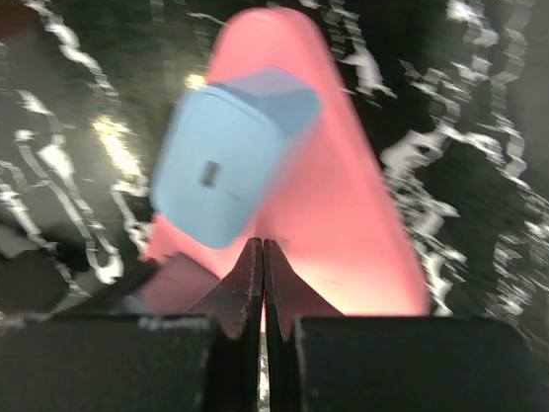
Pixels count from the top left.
I need to know which is nearer the camera, the spot at pixel (x=262, y=288) or the spot at pixel (x=159, y=160).
spot at pixel (x=262, y=288)
How long would a straight line from the spot at pixel (x=83, y=140) to the spot at pixel (x=431, y=147) be in centimetres? Roughly is fine. Leave out the unit.
16
distance from camera to the spot at pixel (x=205, y=132) in centimetres? Roughly is fine. Leave out the unit.
9
